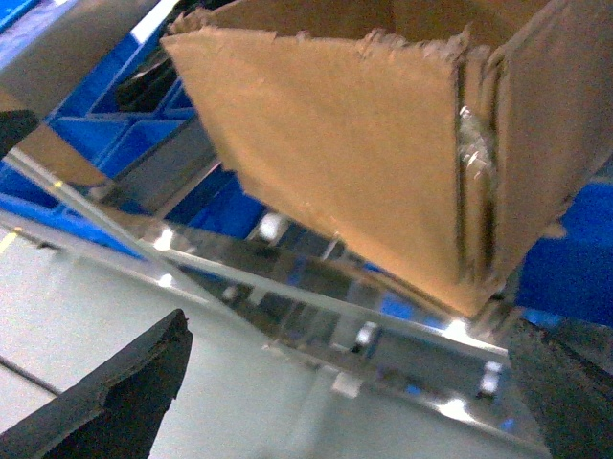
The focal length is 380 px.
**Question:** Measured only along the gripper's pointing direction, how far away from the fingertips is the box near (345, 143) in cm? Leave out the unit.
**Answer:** 14.9

